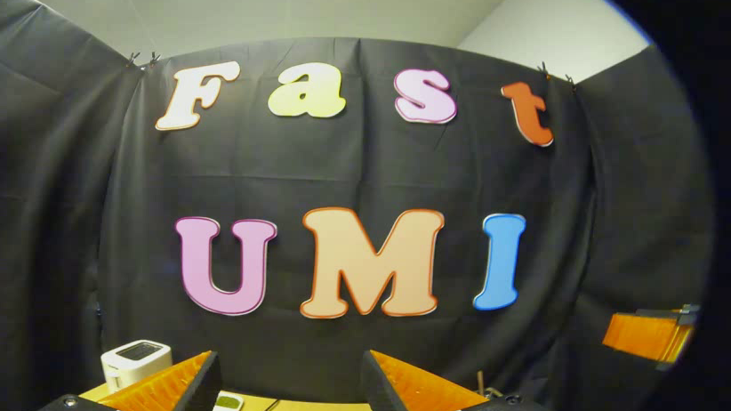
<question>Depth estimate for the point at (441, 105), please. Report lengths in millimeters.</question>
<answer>834</answer>
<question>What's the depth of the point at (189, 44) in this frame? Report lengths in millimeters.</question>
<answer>875</answer>
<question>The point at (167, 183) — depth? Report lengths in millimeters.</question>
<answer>704</answer>
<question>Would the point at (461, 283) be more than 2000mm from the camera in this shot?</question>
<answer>No.</answer>
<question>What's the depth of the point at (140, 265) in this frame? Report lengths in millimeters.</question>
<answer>640</answer>
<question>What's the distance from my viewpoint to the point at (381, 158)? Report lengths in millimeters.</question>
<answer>747</answer>
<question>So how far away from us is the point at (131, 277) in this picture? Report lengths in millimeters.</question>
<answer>626</answer>
